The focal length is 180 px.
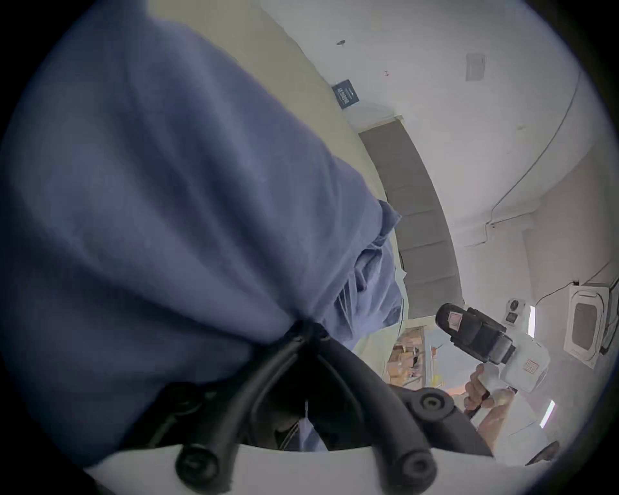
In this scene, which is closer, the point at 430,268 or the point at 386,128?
the point at 430,268

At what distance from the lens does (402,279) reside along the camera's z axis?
0.674 meters

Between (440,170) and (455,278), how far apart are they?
1.484 m

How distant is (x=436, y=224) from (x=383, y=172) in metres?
0.381

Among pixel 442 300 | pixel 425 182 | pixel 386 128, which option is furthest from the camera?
pixel 386 128

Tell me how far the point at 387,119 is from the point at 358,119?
0.615 ft

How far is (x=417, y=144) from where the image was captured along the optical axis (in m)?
1.175

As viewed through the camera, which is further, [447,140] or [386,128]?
[447,140]

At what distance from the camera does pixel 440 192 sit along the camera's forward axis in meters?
1.968

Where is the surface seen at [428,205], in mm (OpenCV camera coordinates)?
(564, -206, 742)

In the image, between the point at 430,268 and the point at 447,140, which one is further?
the point at 447,140

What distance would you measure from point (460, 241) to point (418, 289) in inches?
153.62

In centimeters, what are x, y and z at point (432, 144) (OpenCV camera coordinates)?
(103.3, -88.2, 116.0)

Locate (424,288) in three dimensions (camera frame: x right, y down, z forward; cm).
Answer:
(50.8, 18.1, 70.2)

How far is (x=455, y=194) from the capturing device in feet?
6.716

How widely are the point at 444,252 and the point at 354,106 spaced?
95.0 centimetres

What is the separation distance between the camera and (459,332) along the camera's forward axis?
161 mm

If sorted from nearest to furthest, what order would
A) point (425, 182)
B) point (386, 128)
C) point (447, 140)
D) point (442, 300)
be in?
1. point (442, 300)
2. point (425, 182)
3. point (386, 128)
4. point (447, 140)

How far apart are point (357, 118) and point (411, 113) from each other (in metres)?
0.394

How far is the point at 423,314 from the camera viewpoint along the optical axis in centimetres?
68.6

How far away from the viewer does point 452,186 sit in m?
1.814

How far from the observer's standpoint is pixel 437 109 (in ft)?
2.663

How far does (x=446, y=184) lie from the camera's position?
1.764m
